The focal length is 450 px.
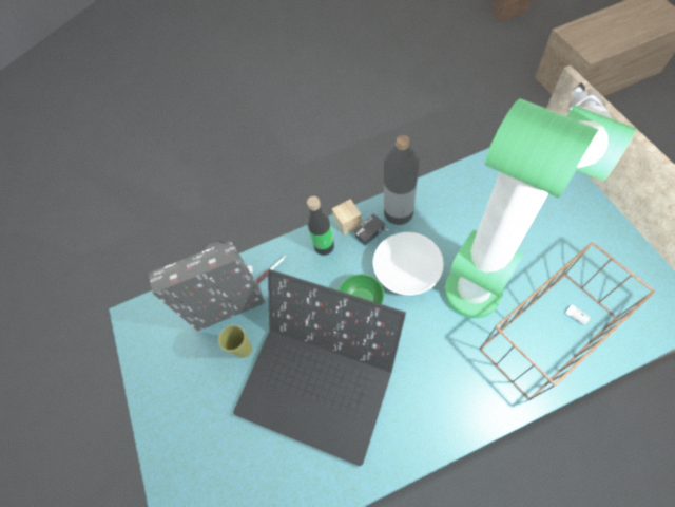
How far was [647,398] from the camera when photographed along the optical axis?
66.90 inches

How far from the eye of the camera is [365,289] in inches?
47.69

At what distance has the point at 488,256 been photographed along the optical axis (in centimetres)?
91.5

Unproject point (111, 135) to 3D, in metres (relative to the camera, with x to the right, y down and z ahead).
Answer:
(-1.314, -0.683, 2.592)

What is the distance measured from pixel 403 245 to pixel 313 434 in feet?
1.792

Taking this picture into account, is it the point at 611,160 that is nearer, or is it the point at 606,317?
the point at 611,160

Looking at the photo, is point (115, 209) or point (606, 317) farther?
point (115, 209)

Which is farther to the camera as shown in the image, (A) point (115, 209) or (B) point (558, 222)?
(A) point (115, 209)

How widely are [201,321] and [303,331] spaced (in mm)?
271

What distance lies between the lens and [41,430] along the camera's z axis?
1.852m

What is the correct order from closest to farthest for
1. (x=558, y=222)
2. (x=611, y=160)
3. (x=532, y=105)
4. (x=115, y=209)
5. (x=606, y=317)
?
(x=532, y=105), (x=611, y=160), (x=606, y=317), (x=558, y=222), (x=115, y=209)

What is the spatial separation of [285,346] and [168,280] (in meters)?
0.344

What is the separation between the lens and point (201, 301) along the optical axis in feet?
3.538

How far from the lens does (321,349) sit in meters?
1.139

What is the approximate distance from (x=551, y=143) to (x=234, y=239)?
176.5 cm

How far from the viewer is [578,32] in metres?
2.202

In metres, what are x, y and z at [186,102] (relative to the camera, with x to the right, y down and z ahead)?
(-0.902, -0.896, 2.660)

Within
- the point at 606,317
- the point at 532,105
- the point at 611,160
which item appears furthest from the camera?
the point at 606,317

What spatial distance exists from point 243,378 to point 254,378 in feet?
0.117

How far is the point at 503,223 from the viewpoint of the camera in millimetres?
803

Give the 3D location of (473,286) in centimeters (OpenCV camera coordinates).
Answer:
(32.1, 7.9, 105.8)

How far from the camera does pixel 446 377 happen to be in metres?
1.091

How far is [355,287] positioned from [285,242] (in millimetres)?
257
